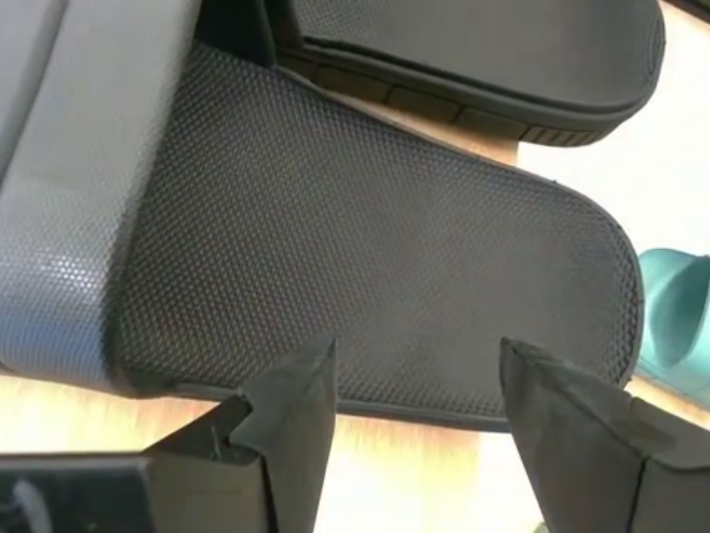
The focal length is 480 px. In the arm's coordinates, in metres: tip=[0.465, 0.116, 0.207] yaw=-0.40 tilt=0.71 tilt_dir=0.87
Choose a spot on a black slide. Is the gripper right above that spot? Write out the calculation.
Black slide: pixel (531, 71)
Spot straight below the gripper: (407, 361)
Offset right in the image ≈ 0.037 m
Offset up in the image ≈ 0.086 m
Image right, in the arm's axes = (cos(yaw), sin(yaw)) = (cos(-0.40), sin(-0.40)) = (0.921, -0.389)
Image up, in the arm's axes = (-sin(yaw), cos(yaw)) = (0.389, 0.921)
Move = offset right × image right + offset up × image up = 0.037 × (0.921, -0.389) + 0.086 × (0.389, 0.921) = (0.068, 0.065) m
New position = tip + move = (0.465, 0.116) + (0.068, 0.065) = (0.533, 0.181) m
Distance to move = √(0.068² + 0.065²) = 0.094 m
Lined up (within 0.02 m)? 0.094 ≥ 0.02, so no
